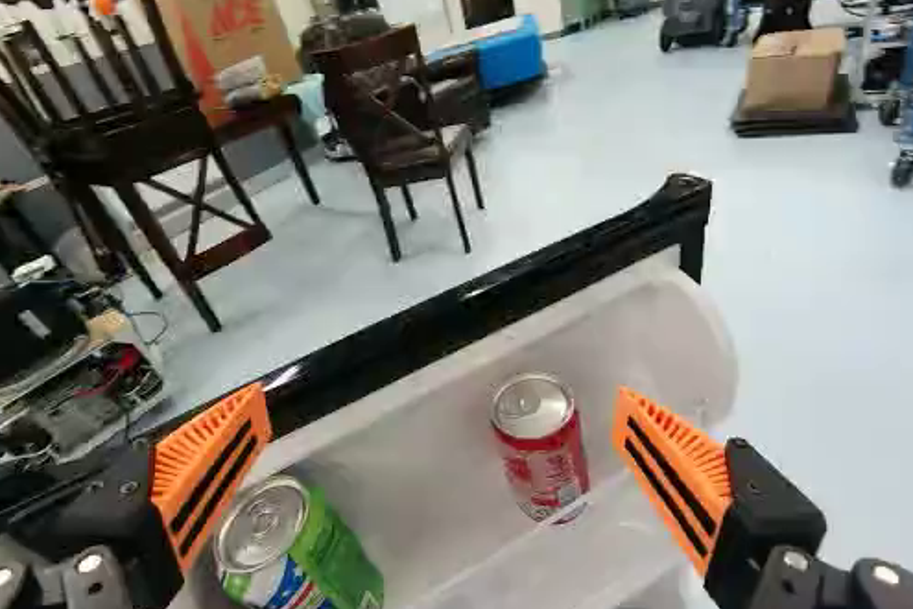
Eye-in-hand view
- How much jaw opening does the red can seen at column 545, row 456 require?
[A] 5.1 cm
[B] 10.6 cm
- A
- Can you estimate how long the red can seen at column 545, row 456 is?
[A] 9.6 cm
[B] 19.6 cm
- A
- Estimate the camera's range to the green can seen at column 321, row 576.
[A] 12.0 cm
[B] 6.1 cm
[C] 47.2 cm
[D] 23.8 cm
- D
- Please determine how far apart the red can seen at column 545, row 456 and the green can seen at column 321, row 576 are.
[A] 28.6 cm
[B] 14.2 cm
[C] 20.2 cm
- B
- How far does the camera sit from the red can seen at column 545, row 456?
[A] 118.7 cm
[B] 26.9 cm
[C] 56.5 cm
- B
